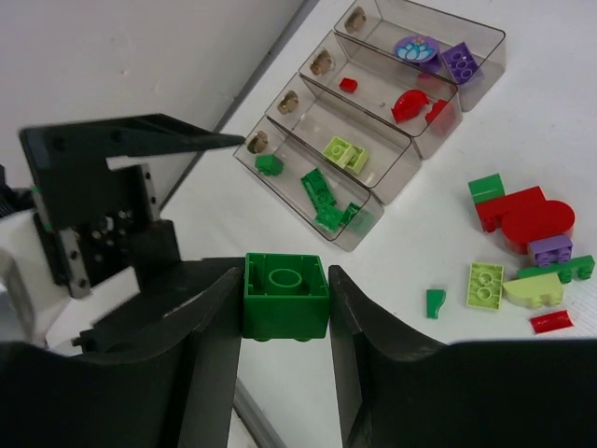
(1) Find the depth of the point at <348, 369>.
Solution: 0.082 m
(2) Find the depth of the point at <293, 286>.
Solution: 0.133 m
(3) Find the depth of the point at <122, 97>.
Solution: 0.628 m
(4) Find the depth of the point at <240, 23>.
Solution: 0.703 m
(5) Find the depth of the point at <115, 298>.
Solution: 0.691 m
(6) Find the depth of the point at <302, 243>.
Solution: 0.530 m
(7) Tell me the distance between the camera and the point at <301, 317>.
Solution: 0.128 m
